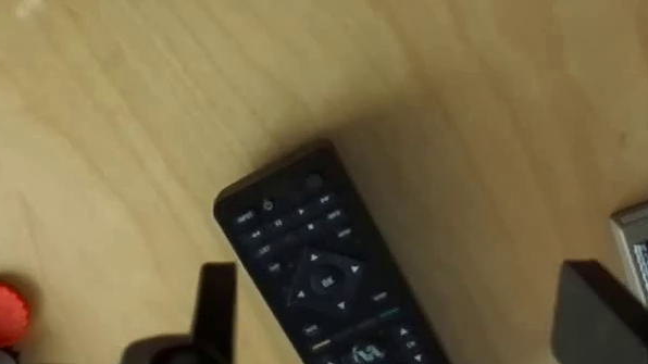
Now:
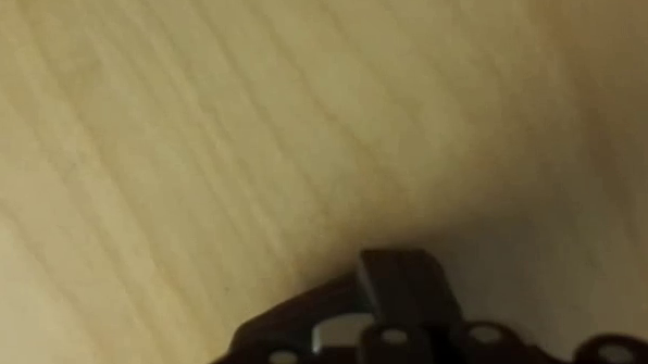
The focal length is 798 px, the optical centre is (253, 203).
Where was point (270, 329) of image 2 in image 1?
[232, 198]
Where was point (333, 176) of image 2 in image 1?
[264, 103]
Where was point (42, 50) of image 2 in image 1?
[89, 47]
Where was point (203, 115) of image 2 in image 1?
[185, 75]
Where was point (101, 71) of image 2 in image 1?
[124, 56]
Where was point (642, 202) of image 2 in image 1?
[448, 99]
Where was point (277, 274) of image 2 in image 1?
[240, 166]
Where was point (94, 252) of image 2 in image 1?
[130, 165]
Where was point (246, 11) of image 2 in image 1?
[202, 12]
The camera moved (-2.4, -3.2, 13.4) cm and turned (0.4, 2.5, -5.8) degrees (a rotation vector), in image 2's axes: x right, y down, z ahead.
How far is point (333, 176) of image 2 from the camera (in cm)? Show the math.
Same point in image 1: (264, 103)
Lens distortion: small
With the camera's turn undone = (264, 103) rotated by (-0.4, -2.5, 5.8) degrees = (239, 108)
Parallax in x = 239 - 333 = -94 px
Pixels from centre = 239 - 253 = -14 px
Depth = (focal length * move right - pixels from centre * move ahead) / parallax = (798 * (-2.4) - (-14) * 13.4) / (-94) = (-1915.2 - (-187.6)) / (-94) = -1727.6 / (-94) = 18.4 cm
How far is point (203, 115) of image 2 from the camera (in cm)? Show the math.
Same point in image 1: (185, 75)
Lens distortion: small
With the camera's turn undone = (185, 75) rotated by (-0.4, -2.5, 5.8) degrees = (163, 72)
Parallax in y = 72 - 115 = -43 px
Pixels from centre = 72 - 203 = -131 px
Depth = (focal length * move down - pixels from centre * move ahead) / parallax = (798 * (-3.2) - (-131) * 13.4) / (-43) = (-2553.6 - (-1755.4)) / (-43) = -798.2 / (-43) = 18.6 cm
